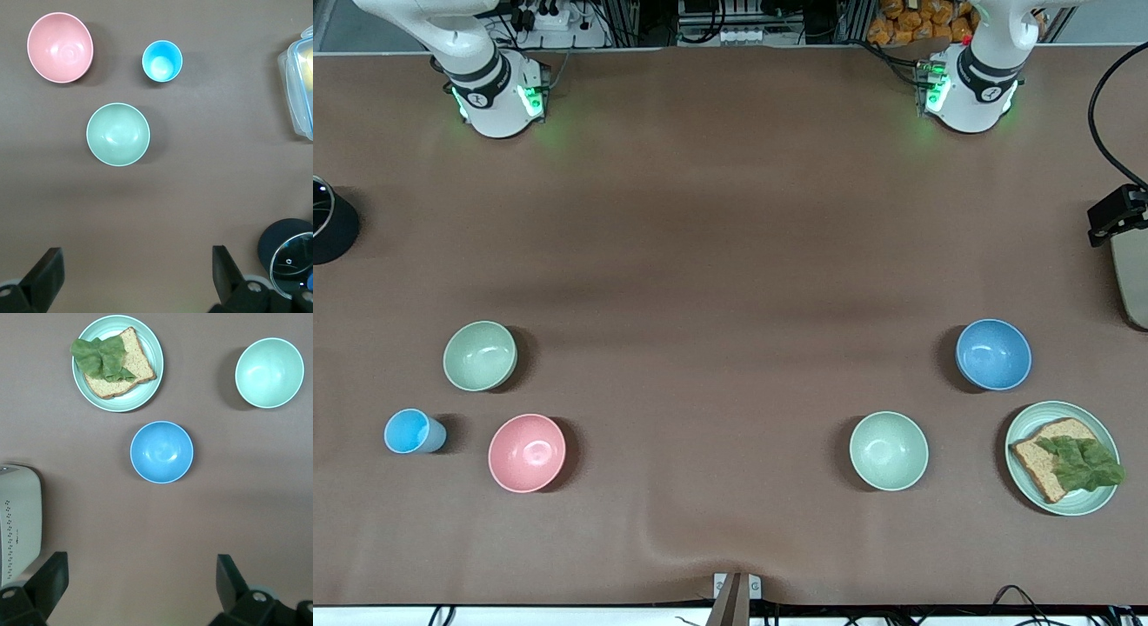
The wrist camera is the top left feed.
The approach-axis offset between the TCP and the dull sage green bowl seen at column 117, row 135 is 42 cm.
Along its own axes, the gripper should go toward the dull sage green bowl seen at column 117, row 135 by 7 cm to the left and 6 cm up.
